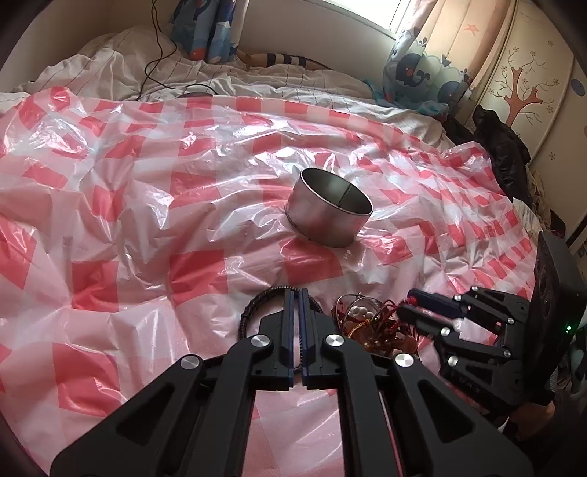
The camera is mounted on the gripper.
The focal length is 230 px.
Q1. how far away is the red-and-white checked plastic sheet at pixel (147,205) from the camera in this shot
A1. About 18.6 cm from the camera.

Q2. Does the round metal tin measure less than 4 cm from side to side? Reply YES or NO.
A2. NO

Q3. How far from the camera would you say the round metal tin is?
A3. The round metal tin sits about 22.6 cm away.

